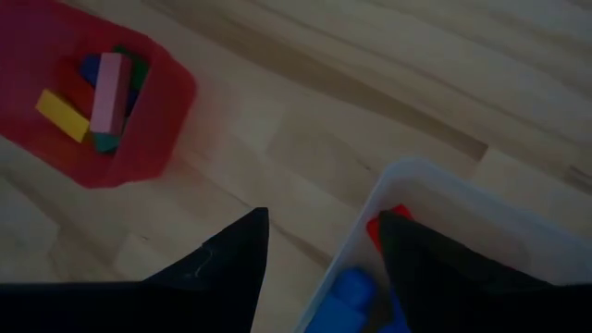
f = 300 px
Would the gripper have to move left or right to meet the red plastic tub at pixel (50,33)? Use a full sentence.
From the hand's current position, the red plastic tub is to the left.

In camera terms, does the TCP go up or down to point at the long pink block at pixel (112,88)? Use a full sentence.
Per the wrist feed, pointing the jaws at the long pink block at pixel (112,88) needs a move up.

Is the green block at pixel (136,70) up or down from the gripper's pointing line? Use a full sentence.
In the gripper frame, pointing straight at the green block at pixel (136,70) requires the gripper to move up.

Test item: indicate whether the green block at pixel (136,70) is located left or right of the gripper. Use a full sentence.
For alignment with the green block at pixel (136,70), the direction of travel is left.

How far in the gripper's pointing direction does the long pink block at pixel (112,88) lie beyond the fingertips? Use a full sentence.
The gripper's remaining advance to be level with the long pink block at pixel (112,88) is 7.3 inches.

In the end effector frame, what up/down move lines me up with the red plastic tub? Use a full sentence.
In the gripper's frame, the red plastic tub's up/down displacement from the approach line is 3.0 inches up.

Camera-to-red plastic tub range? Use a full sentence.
The red plastic tub appears at a camera distance of 11.7 inches.

